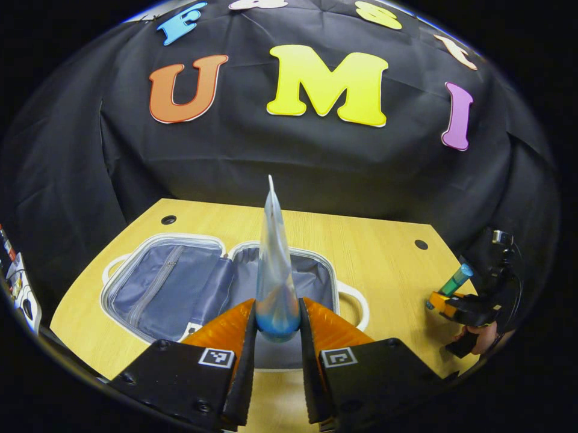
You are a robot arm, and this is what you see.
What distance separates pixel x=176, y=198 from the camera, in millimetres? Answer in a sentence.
Along the camera's viewing axis, pixel x=176, y=198 is 658 mm out.
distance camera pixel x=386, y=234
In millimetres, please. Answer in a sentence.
Pixel x=386, y=234 has a depth from the camera of 558 mm.
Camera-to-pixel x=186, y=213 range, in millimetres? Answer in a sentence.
Along the camera's viewing axis, pixel x=186, y=213 is 586 mm out.
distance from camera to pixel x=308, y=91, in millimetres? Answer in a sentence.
In this image, the depth of pixel x=308, y=91 is roughly 418 mm.
